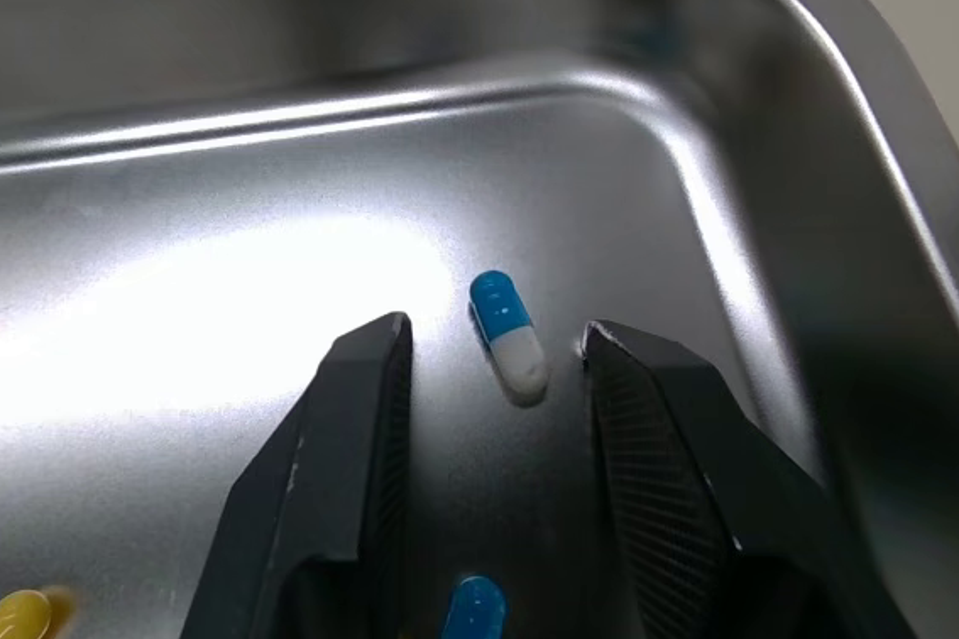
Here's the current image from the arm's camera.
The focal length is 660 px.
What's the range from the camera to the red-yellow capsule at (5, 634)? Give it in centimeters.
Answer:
8.4 cm
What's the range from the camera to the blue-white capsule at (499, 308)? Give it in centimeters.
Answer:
10.1 cm
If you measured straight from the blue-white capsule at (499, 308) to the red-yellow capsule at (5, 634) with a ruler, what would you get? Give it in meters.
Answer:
0.079 m
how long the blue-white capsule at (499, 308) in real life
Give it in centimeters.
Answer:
2.1 cm
